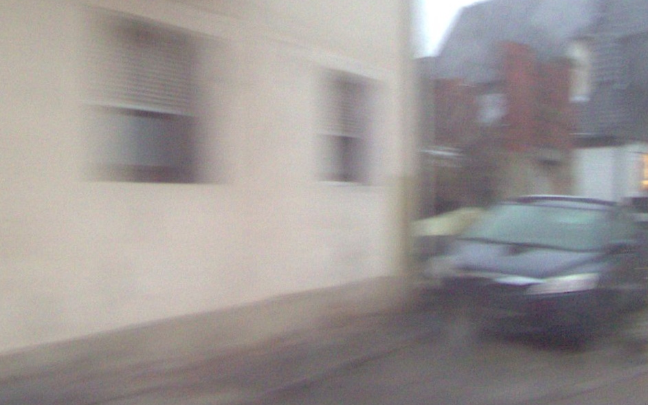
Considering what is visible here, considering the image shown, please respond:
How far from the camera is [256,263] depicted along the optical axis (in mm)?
6210

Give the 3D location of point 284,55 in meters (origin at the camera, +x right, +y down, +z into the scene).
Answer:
(-0.40, -1.37, 6.60)

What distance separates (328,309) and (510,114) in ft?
22.2

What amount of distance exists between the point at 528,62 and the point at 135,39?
9.19 metres

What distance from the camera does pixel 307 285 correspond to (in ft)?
22.7

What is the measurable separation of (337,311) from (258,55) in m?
2.72

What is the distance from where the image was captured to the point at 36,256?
4275 millimetres

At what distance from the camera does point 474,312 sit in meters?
7.24

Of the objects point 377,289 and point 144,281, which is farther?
point 377,289

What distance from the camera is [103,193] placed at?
4.73 m

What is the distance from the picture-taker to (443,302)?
7.56m

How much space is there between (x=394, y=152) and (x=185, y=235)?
372 cm

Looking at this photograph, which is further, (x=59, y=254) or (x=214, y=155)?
(x=214, y=155)

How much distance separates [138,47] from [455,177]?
6.98 meters

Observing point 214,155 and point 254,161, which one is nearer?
point 214,155

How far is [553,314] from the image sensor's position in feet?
22.3

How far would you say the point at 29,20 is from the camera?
425 cm

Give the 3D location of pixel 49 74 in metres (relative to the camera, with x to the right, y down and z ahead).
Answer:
(-1.82, -0.81, 4.38)

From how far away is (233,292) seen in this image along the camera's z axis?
592 cm

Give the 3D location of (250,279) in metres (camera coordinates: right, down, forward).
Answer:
(-0.68, 0.67, 6.11)

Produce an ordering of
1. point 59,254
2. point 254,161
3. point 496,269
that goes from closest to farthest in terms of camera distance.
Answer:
point 59,254, point 254,161, point 496,269

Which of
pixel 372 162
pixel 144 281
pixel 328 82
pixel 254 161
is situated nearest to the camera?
pixel 144 281

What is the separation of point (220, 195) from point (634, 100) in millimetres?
17219
